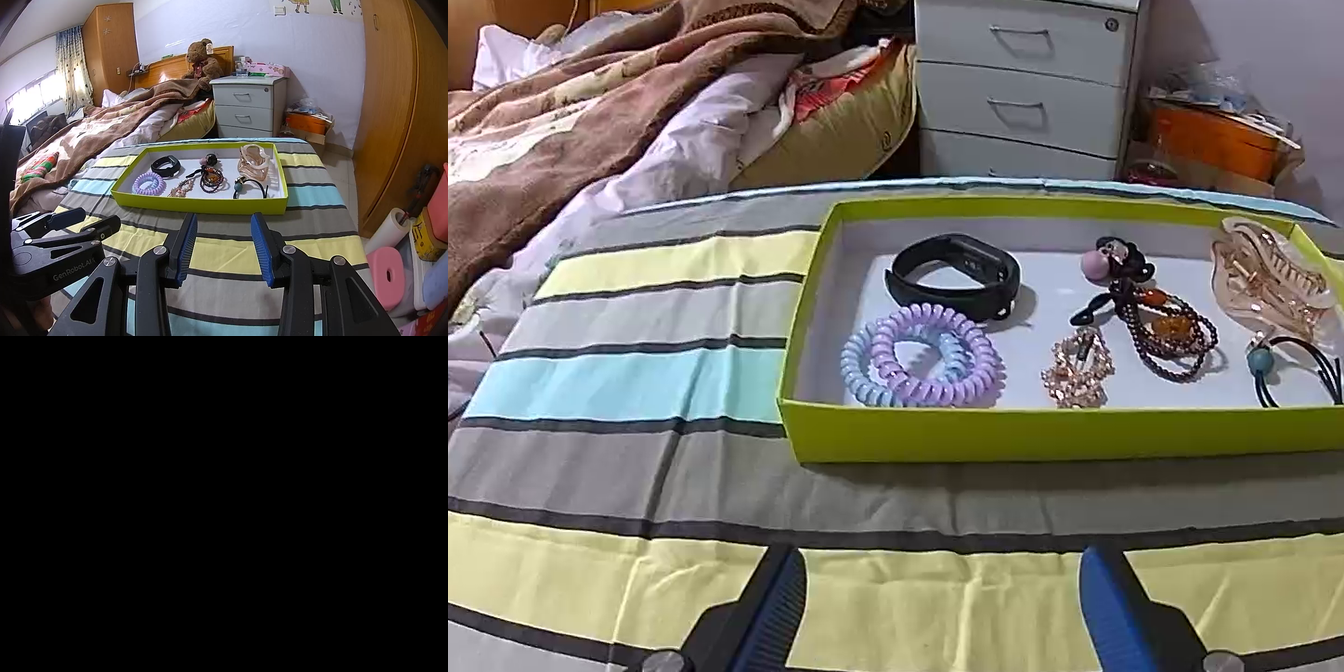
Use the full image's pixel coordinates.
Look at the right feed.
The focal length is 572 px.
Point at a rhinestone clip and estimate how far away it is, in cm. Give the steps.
Pixel: (1077, 370)
Edges: (1046, 368), (1113, 368)
Size in pixels = 1113 − 1046 = 67 px
Real size ≈ 3.0 cm
Depth = focal length × real size ÷ size in pixels = 572 × 3.0 ÷ 67 = 25.6 cm
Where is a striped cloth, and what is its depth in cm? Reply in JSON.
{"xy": [949, 601], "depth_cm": 18.1}
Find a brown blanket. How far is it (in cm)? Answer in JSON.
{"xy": [483, 157], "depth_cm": 68.7}
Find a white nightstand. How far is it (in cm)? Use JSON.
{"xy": [1028, 73], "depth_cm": 86.1}
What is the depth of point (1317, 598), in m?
0.171
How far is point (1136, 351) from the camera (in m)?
0.256
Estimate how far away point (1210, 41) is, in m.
1.020
